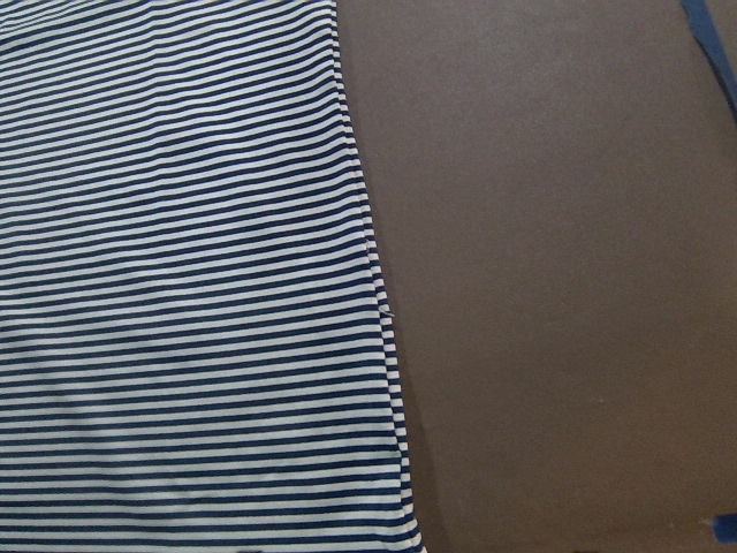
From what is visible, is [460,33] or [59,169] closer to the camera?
[460,33]

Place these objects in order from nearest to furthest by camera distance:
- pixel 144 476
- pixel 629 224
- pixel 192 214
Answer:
1. pixel 629 224
2. pixel 144 476
3. pixel 192 214

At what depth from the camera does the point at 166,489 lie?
25.7cm

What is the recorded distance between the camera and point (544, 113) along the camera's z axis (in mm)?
254

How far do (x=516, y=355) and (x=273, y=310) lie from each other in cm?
11.7

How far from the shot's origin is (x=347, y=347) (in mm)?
250

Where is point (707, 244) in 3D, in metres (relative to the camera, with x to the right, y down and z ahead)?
(0.145, -0.013, 0.228)

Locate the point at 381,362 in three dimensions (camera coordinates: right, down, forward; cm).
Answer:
(0.5, 4.0, 24.2)

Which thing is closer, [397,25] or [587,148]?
[587,148]

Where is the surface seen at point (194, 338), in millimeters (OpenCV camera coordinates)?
(-89, 32, 269)

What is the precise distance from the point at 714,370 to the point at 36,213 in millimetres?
354

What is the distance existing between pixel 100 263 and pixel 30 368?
2.67 inches

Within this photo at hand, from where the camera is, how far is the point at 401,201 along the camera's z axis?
10.34 inches

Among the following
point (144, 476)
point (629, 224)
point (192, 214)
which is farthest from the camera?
point (192, 214)

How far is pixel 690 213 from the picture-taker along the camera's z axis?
232mm

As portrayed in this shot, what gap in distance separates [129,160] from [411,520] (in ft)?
0.785

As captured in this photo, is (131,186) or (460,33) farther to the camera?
(131,186)

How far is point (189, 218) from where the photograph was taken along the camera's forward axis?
284 mm

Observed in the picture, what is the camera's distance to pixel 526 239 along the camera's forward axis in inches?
9.67

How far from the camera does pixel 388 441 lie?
23.4cm

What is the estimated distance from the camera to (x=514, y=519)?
225 mm

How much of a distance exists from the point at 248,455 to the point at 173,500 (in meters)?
0.044

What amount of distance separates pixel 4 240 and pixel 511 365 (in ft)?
0.955
